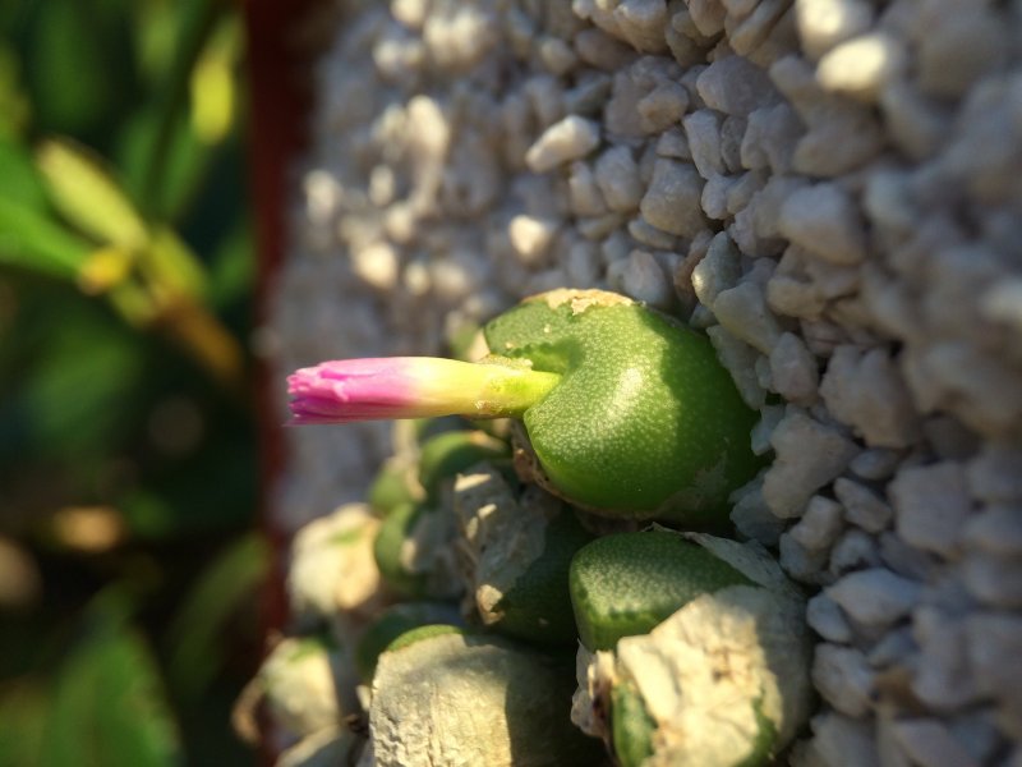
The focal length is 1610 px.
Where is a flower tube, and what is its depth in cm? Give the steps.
Pixel: (413, 387)
Edge pixels: (288, 393), (558, 380)
Size in pixels = √((558 − 288)² + (393 − 380)²) = 270 px
True size ≈ 1.4 cm
Depth = focal length × true size / size in pixels = 1610 × 1.4 / 270 = 8.3 cm
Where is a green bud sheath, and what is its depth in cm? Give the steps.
Pixel: (630, 408)
Edge pixels: (520, 306), (727, 497)
Size in pixels = √((727 − 520)² + (497 − 306)²) = 282 px
True size ≈ 1.4 cm
Depth = focal length × true size / size in pixels = 1610 × 1.4 / 282 = 8.0 cm
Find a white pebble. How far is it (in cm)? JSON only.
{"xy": [802, 462], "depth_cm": 7.8}
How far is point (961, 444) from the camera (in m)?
0.07
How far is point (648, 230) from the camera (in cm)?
9.0
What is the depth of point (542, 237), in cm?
9.9
